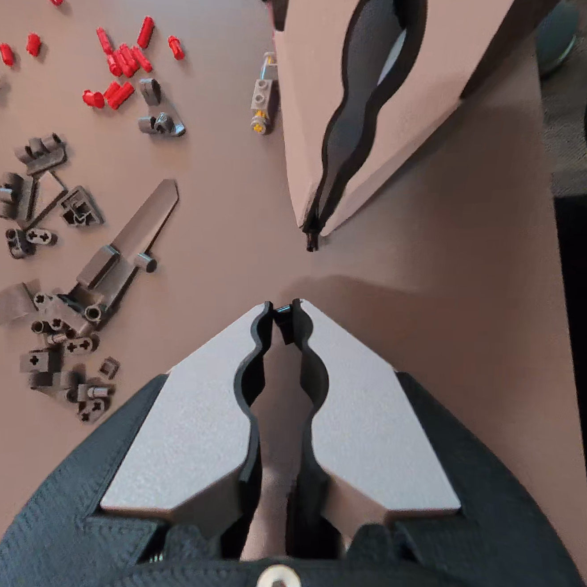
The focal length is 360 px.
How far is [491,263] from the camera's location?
160mm

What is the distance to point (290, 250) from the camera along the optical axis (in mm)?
173

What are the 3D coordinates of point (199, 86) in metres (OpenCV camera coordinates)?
(-0.050, -0.104, 0.201)

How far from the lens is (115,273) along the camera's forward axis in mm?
181

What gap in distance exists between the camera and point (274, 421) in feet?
0.509

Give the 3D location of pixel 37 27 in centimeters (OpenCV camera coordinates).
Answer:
(-14.9, -15.0, 22.6)

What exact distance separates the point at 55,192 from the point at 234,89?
10.8cm

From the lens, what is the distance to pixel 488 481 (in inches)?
2.53

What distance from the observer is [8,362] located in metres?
0.180

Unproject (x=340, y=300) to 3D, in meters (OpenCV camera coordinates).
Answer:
(0.021, 0.005, 0.165)

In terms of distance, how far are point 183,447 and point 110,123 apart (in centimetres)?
19.6

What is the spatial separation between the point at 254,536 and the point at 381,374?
0.108m

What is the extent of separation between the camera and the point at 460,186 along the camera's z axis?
0.170 metres

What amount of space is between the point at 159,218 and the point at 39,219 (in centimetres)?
7.0

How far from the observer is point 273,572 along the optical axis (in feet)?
0.151

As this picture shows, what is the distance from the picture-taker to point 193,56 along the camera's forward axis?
0.675 ft
